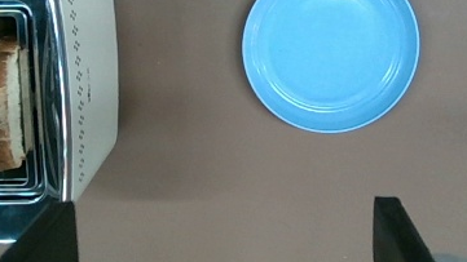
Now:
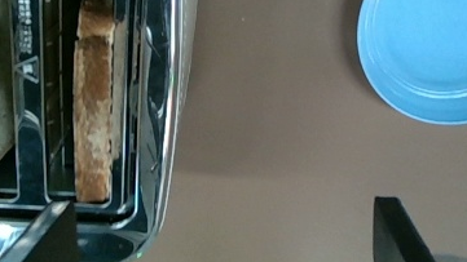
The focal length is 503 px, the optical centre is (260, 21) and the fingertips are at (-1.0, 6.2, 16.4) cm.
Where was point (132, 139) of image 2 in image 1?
[37, 129]
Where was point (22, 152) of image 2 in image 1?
out of view
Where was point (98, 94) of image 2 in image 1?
out of view
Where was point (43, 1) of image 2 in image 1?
out of view
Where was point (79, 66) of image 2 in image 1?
out of view
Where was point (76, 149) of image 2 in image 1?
out of view
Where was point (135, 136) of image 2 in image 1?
[39, 127]
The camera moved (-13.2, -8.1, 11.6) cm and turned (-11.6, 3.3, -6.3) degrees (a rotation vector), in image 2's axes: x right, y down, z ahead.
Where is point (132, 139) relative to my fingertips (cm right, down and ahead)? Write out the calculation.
Same point in image 1: (37, 129)
Lens distortion: small
Without the rotation = (37, 129) rotated by (11.6, -3.3, 6.3) degrees = (1, 0)
Shift in y = 0 - 139 = -139 px
Pixels from centre = 0 - 21 = -21 px
Depth = (focal length * move down - pixels from centre * move ahead) / shift = (503 * (-8.1) - (-21) * 11.6) / (-139) = (-4074.3 - (-243.6)) / (-139) = -3830.7 / (-139) = 27.6 cm
Right of the camera = (x - centre x) * depth / focal length = (132 - 260) * 27.6 / 503 = -7.0 cm
Down from the camera = (y - centre y) * depth / focal length = (139 - 21) * 27.6 / 503 = 6.5 cm
Offset = (right, down, depth) - fingertips = (-7.0, 6.5, 27.6) - (-1.0, 6.2, 16.4) = (-6.0, 0.3, 11.2) cm
Between the fingers? no
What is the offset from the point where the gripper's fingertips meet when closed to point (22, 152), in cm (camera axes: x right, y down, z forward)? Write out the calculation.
Same point in image 1: out of view, so can't triangulate
Estimated depth ≈ 27.6 cm
Right of the camera ≈ -13.2 cm
Down from the camera ≈ 7.3 cm
Offset = (right, down, depth) - fingertips = (-13.2, 7.3, 27.6) - (-1.0, 6.2, 16.4) = (-12.2, 1.1, 11.2) cm
Between the fingers? no
